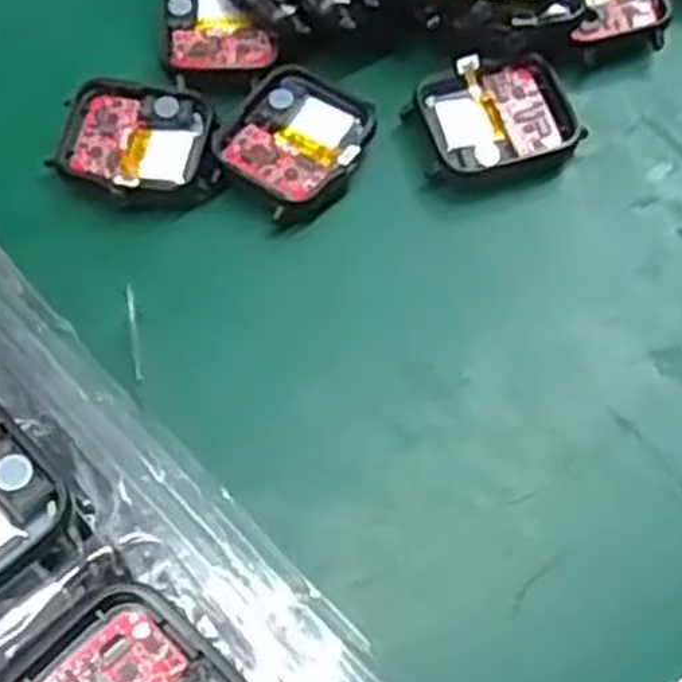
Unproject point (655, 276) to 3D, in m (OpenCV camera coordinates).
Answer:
(0.089, -0.018, 0.283)

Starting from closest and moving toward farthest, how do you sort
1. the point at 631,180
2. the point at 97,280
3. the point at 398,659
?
the point at 398,659
the point at 97,280
the point at 631,180

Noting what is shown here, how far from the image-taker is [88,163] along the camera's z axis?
0.279 meters

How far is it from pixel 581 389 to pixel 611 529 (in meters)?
0.040

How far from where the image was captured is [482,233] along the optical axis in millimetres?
289

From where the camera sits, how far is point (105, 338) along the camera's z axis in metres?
0.257

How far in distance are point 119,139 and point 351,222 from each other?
7.3 cm

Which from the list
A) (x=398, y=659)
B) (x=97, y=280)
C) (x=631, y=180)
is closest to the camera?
(x=398, y=659)

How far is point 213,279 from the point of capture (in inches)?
10.82

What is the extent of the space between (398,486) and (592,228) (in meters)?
0.099

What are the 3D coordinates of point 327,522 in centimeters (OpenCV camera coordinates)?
(-0.4, 4.8, 24.9)

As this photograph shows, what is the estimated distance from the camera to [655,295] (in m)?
0.280

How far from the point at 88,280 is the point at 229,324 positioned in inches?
1.64

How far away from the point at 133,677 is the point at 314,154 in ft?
0.572

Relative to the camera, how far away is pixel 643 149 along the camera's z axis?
0.302 m

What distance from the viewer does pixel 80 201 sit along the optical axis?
0.915 feet

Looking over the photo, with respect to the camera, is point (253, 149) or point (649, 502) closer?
point (649, 502)

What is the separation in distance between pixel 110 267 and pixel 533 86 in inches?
5.39

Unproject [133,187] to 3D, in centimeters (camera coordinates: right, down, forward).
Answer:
(-5.9, -4.3, 27.2)

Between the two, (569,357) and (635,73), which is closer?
(569,357)

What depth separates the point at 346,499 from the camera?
0.828 ft

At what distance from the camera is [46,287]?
263 mm

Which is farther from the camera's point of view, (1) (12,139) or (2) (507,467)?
(1) (12,139)
